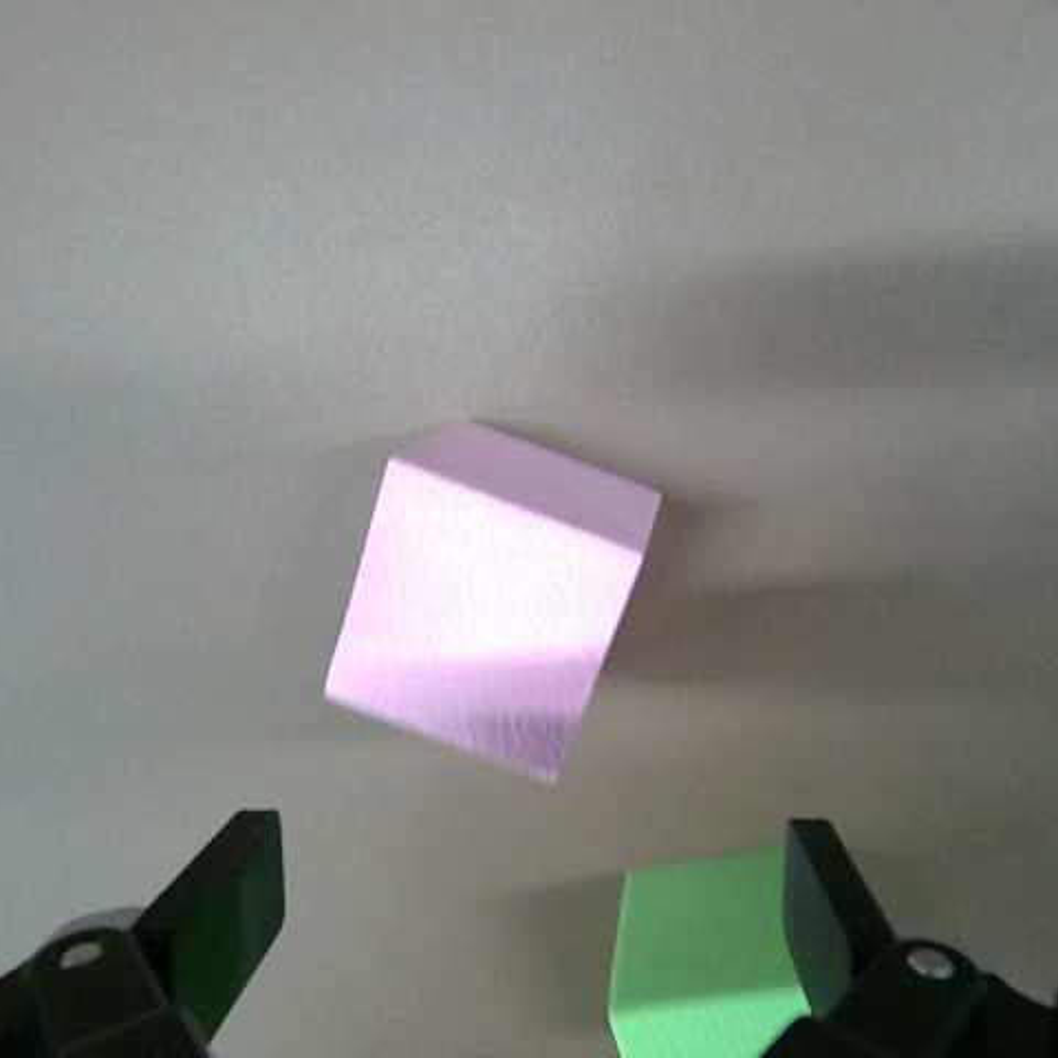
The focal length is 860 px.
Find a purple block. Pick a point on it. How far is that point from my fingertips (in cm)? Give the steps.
Where the fingertips would meet: at (535, 861), depth ≈ 16.4 cm
Purple block: at (505, 545), depth ≈ 18.3 cm
Ahead = object depth − fingertip depth = 18.3 − 16.4 = 1.9 cm
Right of the fingertips ≈ -0.7 cm
Down from the fingertips ≈ -6.1 cm
Distance = √(ahead² + right² + down²) = √(1.9² + (-0.7)² + (-6.1)²) = 6.4 cm
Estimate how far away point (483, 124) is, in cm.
21.8
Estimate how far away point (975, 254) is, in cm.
21.3
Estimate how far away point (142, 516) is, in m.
0.259
